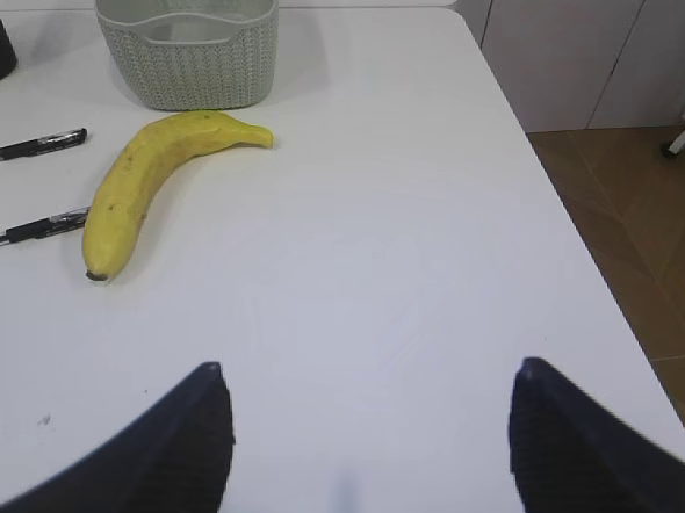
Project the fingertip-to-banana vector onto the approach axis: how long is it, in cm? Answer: 32.3
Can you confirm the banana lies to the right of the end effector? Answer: Nope
